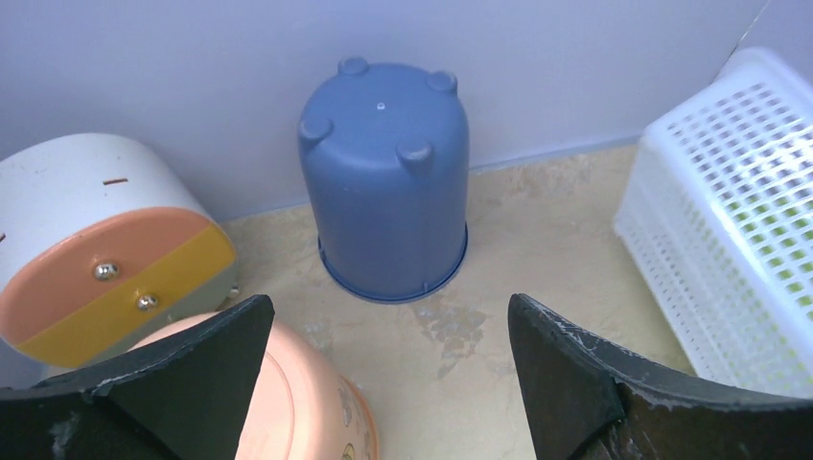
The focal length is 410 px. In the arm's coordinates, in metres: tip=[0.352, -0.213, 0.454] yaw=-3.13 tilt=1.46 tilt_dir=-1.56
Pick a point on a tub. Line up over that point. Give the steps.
Tub: at (383, 183)
Where the gripper would land: (407, 459)
Error right in the picture ≈ -0.021 m
Error up in the picture ≈ 0.221 m
Picture right, in the arm's axes = (cos(yaw), sin(yaw)) = (cos(-3.13), sin(-3.13)) = (-1.000, -0.012)
Picture up, in the arm's axes = (-sin(yaw), cos(yaw)) = (0.012, -1.000)
Move = error right × picture right + error up × picture up = -0.021 × (-1.000, -0.012) + 0.221 × (0.012, -1.000) = (0.024, -0.221) m
Target = tip + move = (0.352, -0.213) + (0.024, -0.221) = (0.376, -0.434) m
Distance to move = √(0.024² + (-0.221)²) = 0.222 m
Lined up before moving (within 0.02 m)? 0.222 ≥ 0.02, so no
